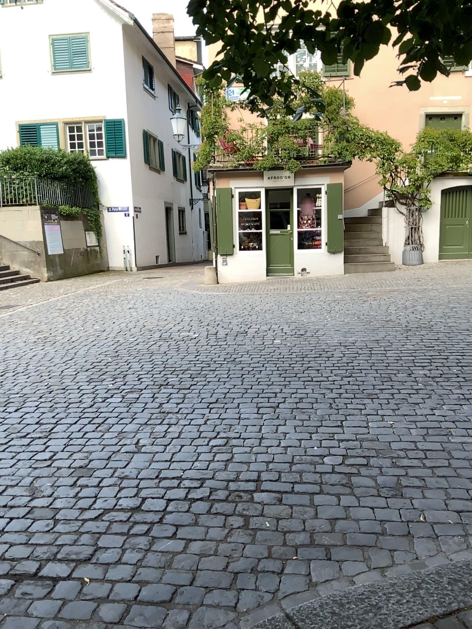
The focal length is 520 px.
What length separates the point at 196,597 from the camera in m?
2.25

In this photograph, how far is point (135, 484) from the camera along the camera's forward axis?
3.26 m

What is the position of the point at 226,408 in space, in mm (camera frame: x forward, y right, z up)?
(4512, -93, -823)

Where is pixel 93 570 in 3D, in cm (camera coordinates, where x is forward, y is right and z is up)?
(246, -68, -121)

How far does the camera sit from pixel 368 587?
2141mm

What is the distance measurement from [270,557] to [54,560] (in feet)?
3.46

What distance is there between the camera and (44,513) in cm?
297

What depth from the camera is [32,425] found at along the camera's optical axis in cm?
429

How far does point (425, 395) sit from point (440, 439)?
2.89ft

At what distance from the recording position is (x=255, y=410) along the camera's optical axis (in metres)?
4.43

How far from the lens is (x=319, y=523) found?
277cm

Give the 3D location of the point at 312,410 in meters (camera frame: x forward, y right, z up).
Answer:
(4.37, 0.63, -0.82)

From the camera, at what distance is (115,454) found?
369cm

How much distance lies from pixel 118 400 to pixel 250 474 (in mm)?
1885

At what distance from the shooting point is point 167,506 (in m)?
2.99

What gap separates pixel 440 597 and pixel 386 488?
105 cm
